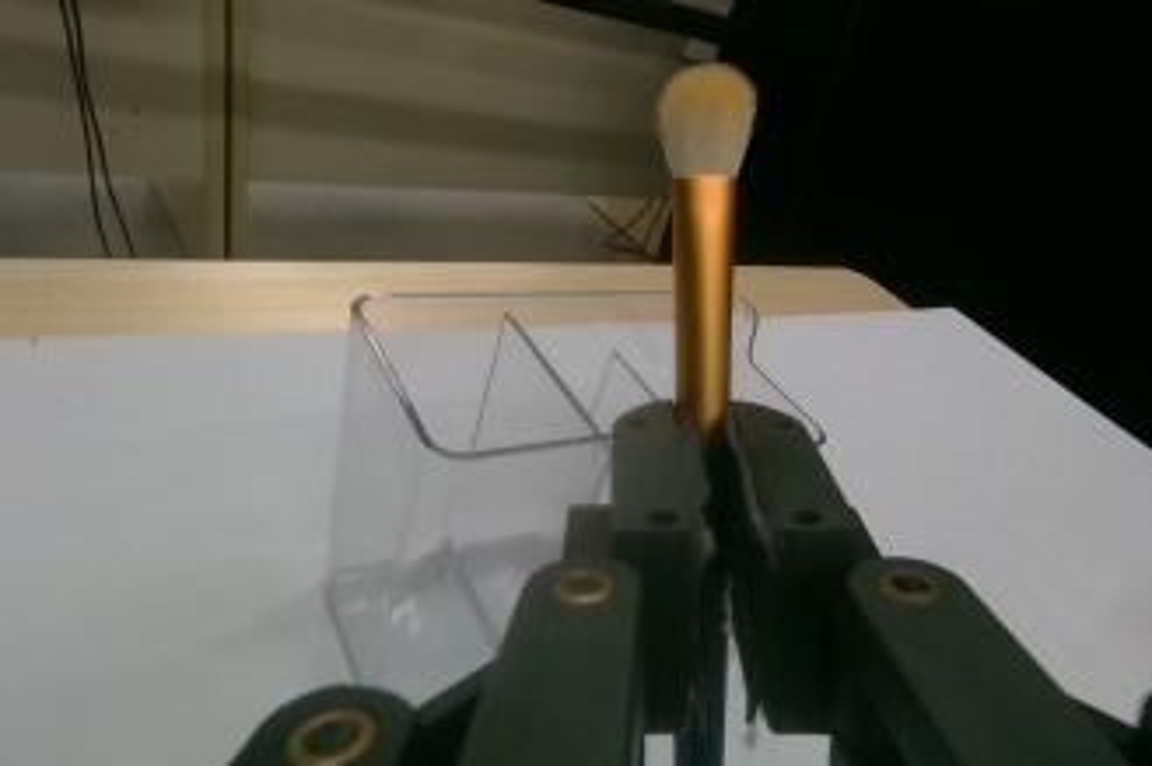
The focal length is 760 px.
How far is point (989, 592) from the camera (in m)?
0.338
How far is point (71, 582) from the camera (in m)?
0.209
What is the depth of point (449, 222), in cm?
197.9
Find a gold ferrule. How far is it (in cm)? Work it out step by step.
Location: (705, 194)
Endpoints: (703, 176), (703, 438)
Size in the image = 438 − 176 = 262 px
Actual size ≈ 3.1 cm
Distance from the camera = focal length × actual size ÷ size in the image = 760 × 3.1 ÷ 262 = 9.0 cm
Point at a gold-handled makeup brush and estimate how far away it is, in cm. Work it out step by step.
Location: (705, 110)
Endpoints: (707, 64), (707, 442)
Size in the image = 442 − 64 = 378 px
Actual size ≈ 4.4 cm
Distance from the camera = focal length × actual size ÷ size in the image = 760 × 4.4 ÷ 378 = 8.8 cm
